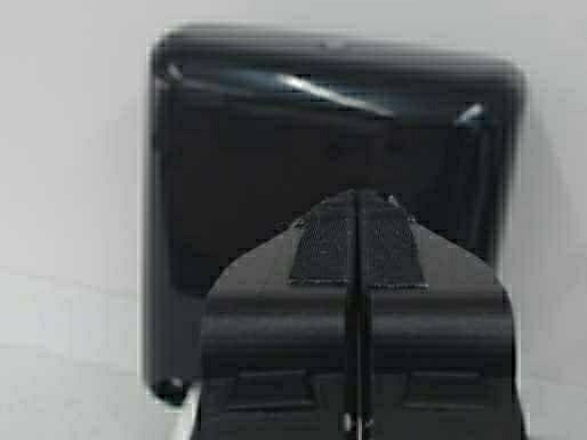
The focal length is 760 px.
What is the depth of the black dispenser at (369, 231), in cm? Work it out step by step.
Real size ≈ 29.8 cm
Edges: (144, 231), (499, 231)
Size in the image = 499 - 144 = 355 px
Distance from the camera = focal length · real size / size in the image = 760 · 29.8 / 355 = 63.8 cm
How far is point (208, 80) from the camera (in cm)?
59.9
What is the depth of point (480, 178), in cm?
57.9
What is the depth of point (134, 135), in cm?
78.3
